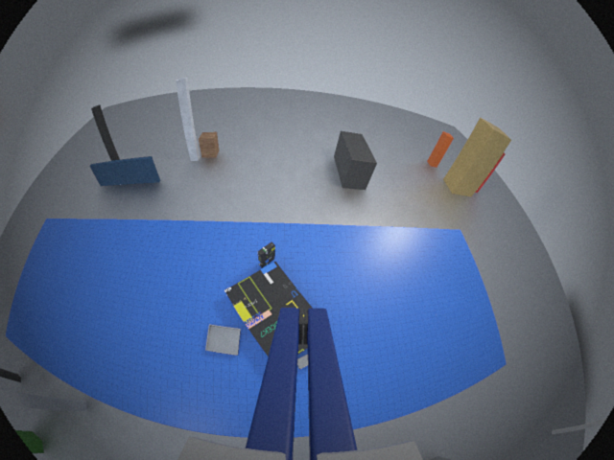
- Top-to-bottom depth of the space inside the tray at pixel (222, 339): 0.9 cm
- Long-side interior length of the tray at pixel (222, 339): 6.3 cm
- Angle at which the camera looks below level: 52°
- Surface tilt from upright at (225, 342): 90°
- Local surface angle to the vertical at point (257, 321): 90°
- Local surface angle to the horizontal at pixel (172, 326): 0°
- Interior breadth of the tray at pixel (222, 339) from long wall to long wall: 5.2 cm
